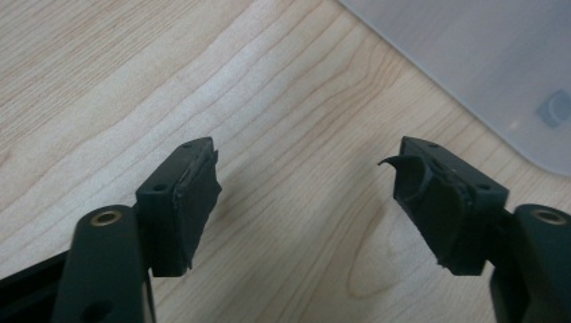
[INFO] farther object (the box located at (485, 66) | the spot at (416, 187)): The box located at (485, 66).
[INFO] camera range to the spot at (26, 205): 0.11 m.
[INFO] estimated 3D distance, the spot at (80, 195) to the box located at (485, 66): 0.17 m.
